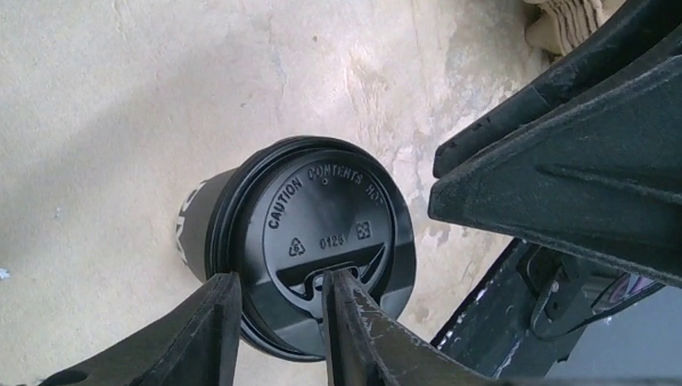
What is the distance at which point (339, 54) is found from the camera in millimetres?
327

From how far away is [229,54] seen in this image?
0.931 feet

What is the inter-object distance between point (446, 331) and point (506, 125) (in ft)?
0.819

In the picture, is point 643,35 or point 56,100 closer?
point 643,35

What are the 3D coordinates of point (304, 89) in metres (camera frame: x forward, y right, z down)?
(0.312, -0.024, -0.066)

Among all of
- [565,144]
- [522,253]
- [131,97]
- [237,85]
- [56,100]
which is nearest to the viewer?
[565,144]

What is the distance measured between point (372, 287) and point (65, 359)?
0.165m

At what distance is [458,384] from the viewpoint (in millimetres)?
67

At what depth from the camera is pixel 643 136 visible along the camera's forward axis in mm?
138

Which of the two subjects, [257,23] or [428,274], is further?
[428,274]

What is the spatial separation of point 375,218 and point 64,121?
0.537 ft

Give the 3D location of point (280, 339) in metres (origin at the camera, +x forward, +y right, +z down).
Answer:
(0.169, -0.021, 0.051)

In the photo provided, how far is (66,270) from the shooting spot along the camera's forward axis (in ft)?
0.777

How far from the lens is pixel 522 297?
427 mm

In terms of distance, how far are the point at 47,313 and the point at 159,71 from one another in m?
0.138

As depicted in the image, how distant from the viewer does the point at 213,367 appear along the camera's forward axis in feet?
0.343

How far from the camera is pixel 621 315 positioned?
1.654ft

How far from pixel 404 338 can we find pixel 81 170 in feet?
0.692

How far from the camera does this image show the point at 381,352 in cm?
8.5

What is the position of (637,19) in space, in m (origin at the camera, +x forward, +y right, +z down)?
(0.155, 0.090, -0.053)

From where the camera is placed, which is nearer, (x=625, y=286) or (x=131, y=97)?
(x=131, y=97)

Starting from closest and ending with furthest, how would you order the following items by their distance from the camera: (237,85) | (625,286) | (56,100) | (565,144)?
1. (565,144)
2. (56,100)
3. (237,85)
4. (625,286)

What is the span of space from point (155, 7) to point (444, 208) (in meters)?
0.198
